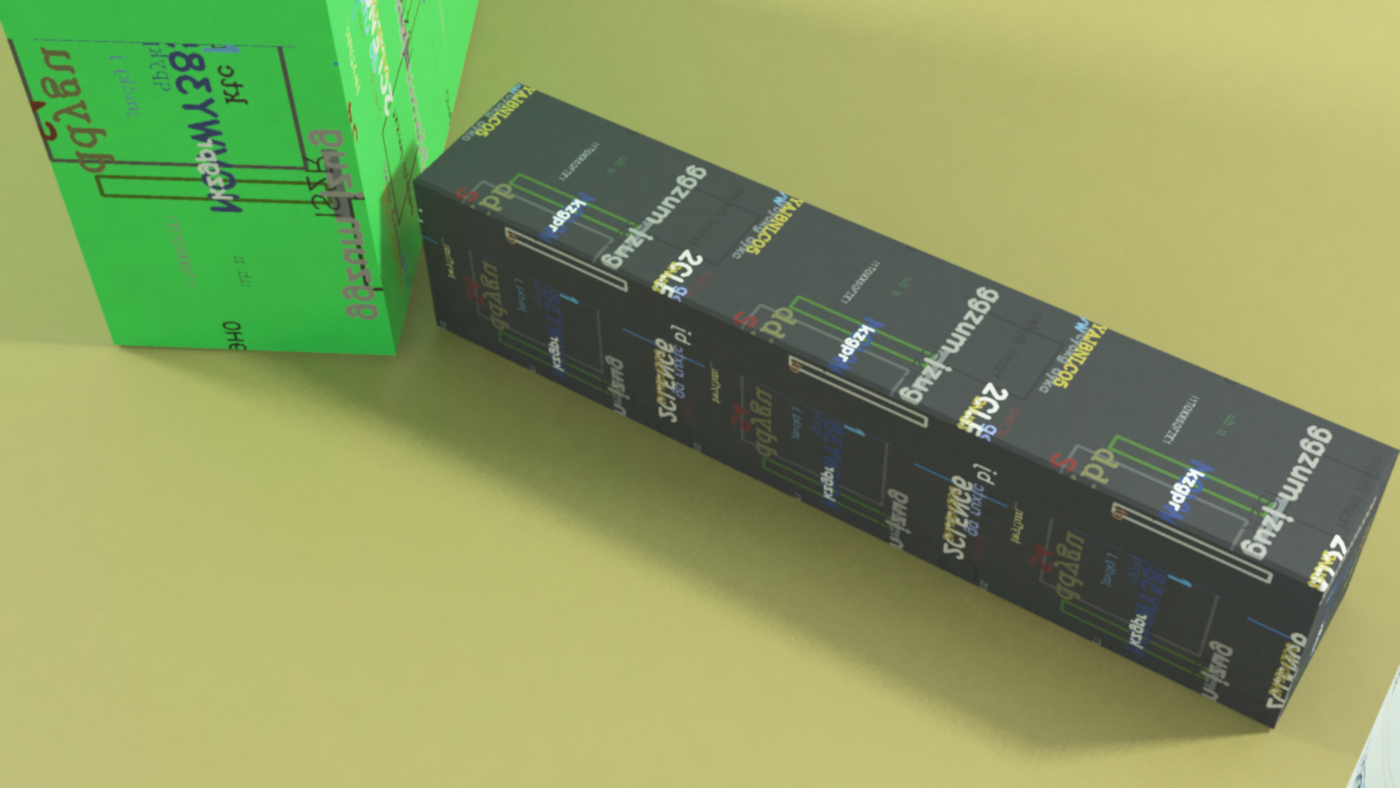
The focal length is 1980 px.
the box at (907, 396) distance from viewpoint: 36.4 cm.
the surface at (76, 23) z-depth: 37.0 cm.
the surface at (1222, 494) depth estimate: 34.8 cm.
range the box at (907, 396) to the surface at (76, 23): 17.0 cm.
